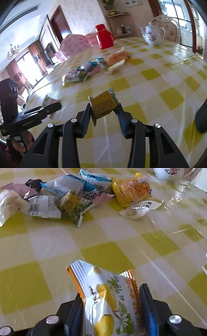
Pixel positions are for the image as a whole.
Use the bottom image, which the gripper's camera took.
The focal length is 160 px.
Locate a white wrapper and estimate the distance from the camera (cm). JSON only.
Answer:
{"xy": [139, 208], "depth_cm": 28.5}

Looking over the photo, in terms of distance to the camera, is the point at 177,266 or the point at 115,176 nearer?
the point at 177,266

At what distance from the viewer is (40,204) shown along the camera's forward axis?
233mm

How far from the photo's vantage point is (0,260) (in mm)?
173

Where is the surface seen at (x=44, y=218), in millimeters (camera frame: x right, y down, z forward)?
(-95, -53, 247)

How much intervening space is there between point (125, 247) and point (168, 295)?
0.306 ft

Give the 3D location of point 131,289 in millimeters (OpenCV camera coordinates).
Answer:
(19, 25, 107)

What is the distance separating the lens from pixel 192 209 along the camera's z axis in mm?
434

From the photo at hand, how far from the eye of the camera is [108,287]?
0.09 m

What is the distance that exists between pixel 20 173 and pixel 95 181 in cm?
21.9

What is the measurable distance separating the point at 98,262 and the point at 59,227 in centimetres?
8.5

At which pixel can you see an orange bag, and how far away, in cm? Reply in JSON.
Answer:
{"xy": [131, 191], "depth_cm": 31.3}

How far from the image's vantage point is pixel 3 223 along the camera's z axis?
0.691ft

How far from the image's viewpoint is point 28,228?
0.22m

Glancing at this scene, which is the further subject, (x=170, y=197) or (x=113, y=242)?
(x=170, y=197)

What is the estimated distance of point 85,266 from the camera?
0.10 m

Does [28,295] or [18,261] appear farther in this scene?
[18,261]

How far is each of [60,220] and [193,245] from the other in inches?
9.95

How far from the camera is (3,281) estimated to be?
15.5cm
